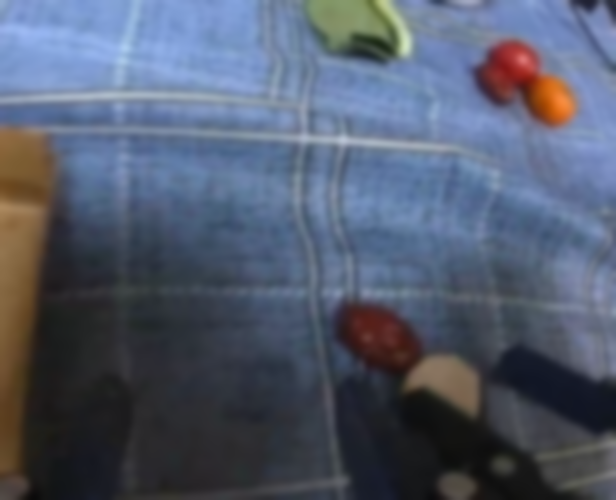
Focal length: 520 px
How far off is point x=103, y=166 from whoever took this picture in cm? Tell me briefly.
18.8 centimeters.

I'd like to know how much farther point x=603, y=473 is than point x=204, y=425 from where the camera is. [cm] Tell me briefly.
4.1 centimeters.

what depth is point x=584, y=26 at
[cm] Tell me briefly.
The depth is 36.9 centimeters.

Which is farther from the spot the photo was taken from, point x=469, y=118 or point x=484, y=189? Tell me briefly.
Point x=469, y=118 is more distant.

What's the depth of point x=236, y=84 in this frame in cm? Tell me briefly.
Estimated at 20.0 centimeters.

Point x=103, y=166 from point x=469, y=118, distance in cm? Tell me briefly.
roughly 18.9 centimeters

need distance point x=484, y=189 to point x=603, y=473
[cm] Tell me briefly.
Around 14.5 centimeters.

